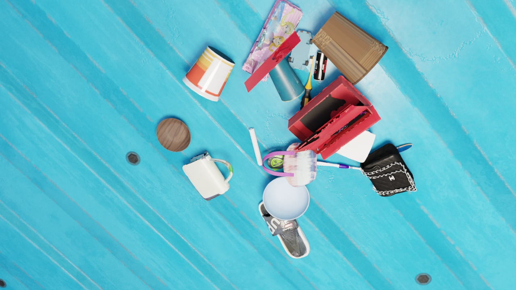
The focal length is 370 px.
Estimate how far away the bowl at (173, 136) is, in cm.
123.3
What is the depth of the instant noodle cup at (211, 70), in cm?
109.3
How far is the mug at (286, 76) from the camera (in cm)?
106.6
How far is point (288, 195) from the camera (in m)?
1.19
